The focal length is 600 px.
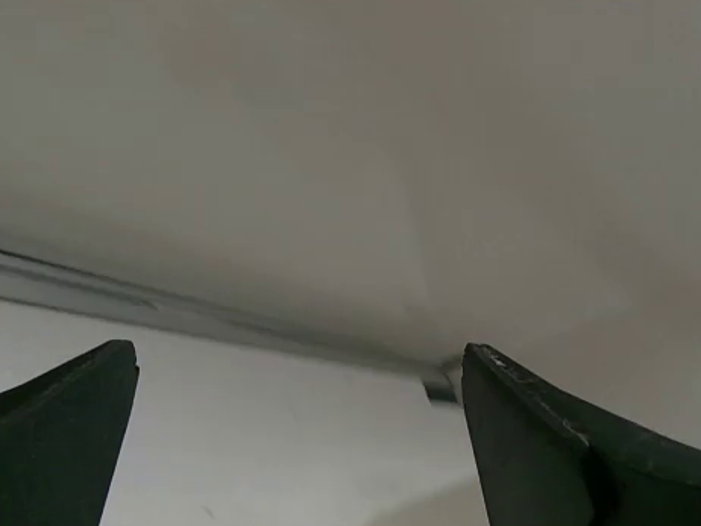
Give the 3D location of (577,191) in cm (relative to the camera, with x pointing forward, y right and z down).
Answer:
(63.9, 23.6, -7.4)

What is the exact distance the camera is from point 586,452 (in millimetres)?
82

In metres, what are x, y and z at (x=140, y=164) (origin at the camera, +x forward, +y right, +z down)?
(0.438, -0.157, -0.073)

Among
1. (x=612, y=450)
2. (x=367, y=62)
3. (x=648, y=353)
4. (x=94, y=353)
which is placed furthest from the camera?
(x=648, y=353)

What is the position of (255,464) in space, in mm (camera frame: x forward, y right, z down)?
(574, -93, 199)

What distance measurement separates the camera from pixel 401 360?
0.92 metres

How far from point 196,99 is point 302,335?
0.40 metres

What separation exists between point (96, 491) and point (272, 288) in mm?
532

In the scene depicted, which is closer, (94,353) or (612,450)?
(612,450)

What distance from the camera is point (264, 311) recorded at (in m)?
0.69

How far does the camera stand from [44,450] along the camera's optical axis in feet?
0.32

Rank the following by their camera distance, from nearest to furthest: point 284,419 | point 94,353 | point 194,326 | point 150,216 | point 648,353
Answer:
1. point 94,353
2. point 150,216
3. point 194,326
4. point 284,419
5. point 648,353

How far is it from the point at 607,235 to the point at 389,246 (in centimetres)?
29.3

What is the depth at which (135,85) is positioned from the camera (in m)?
0.38

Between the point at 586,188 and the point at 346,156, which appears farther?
the point at 586,188

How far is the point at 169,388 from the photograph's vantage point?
0.53 metres

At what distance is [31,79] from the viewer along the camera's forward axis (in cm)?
35.1

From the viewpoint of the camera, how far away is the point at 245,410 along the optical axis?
1.960 feet

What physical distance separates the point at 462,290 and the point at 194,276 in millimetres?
354

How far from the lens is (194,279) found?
594mm

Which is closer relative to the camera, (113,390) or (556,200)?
(113,390)

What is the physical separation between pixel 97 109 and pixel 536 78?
323 millimetres

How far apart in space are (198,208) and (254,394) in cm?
22.3
